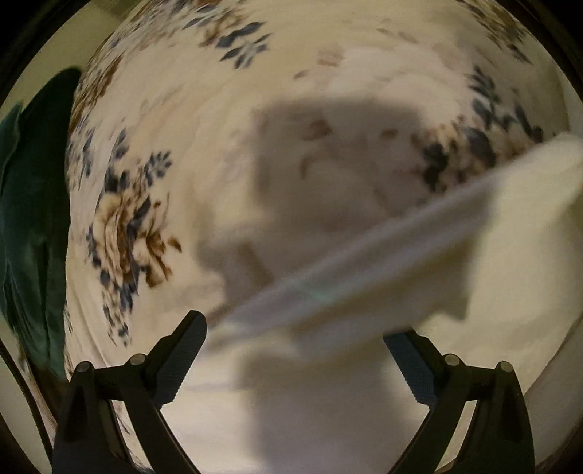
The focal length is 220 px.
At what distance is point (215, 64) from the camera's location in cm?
18.6

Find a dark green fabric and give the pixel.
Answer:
(32, 204)

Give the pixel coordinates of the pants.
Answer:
(364, 251)

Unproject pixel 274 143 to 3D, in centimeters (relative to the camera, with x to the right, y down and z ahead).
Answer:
(-1.4, -8.1, 16.0)

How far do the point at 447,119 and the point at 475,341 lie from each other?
159 millimetres

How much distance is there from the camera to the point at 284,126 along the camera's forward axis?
158mm

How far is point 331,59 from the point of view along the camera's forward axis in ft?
0.469

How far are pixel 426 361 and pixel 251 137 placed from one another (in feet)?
0.630

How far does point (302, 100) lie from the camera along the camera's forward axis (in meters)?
0.153

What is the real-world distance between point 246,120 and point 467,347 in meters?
0.253

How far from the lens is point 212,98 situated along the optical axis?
0.609 feet

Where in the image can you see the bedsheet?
[175,153]

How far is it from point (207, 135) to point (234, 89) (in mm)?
56

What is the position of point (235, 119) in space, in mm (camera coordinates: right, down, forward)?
(-52, -117, 175)

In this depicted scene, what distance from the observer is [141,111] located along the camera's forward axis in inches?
8.80

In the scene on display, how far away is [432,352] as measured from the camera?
0.268 feet

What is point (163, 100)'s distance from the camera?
0.209 m
